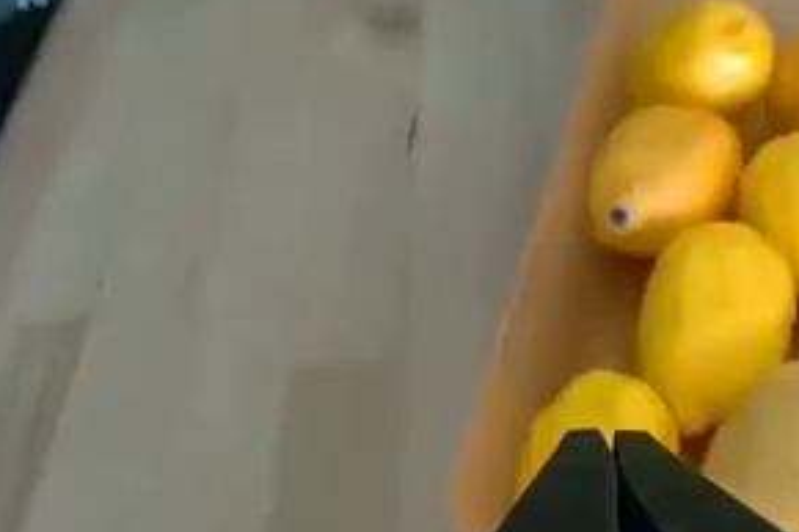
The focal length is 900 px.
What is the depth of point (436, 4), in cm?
48.0
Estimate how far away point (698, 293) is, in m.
0.274
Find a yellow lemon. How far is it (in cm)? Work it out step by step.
Pixel: (720, 293)
Opposite edges: (646, 378), (778, 253)
Span in pixels = sqrt((778 - 646)^2 + (378 - 253)^2) = 182 px
Actual span ≈ 5.7 cm
Depth = focal length * actual span / span in pixels = 900 * 5.7 / 182 = 28.2 cm
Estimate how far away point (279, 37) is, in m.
0.489
